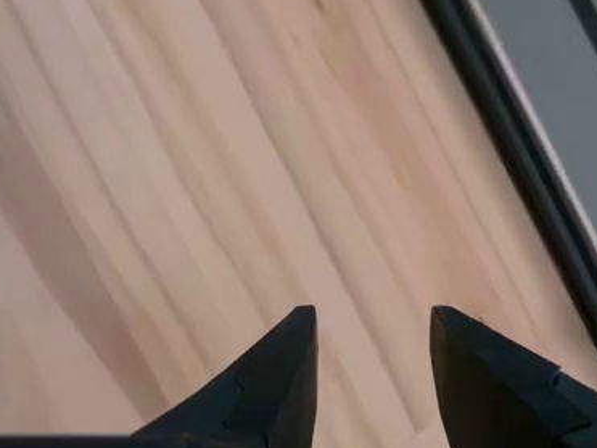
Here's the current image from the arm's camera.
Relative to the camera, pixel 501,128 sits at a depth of 0.32 m.
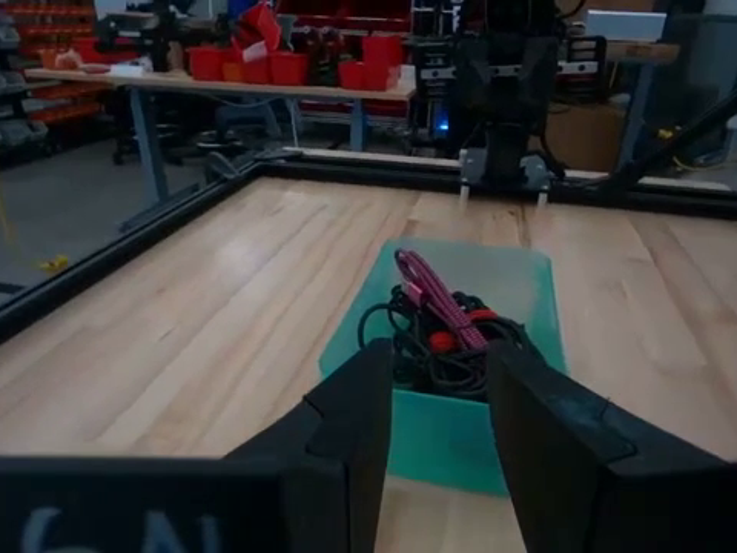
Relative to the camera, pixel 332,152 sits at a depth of 0.85 m.
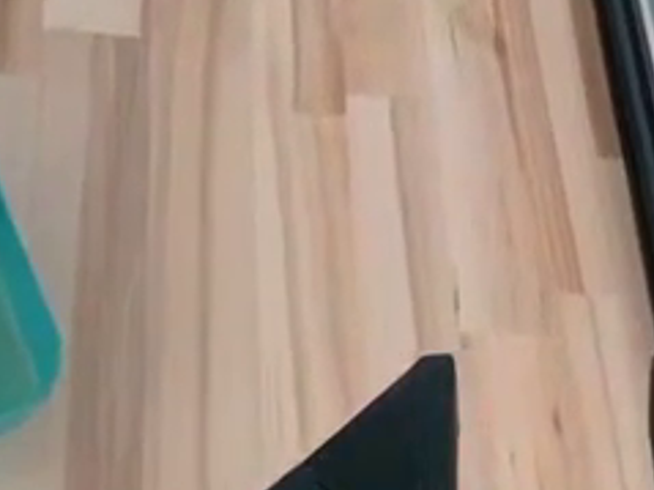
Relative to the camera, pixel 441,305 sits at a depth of 0.41 m.
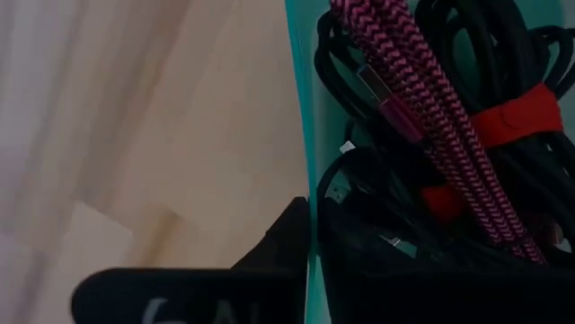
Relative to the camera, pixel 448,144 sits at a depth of 0.09 m.
